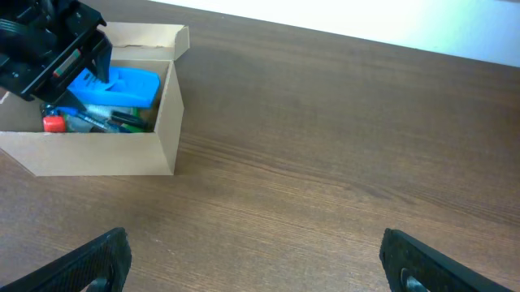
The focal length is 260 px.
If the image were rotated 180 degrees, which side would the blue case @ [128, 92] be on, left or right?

right

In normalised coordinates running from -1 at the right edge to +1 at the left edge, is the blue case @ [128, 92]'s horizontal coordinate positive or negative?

positive

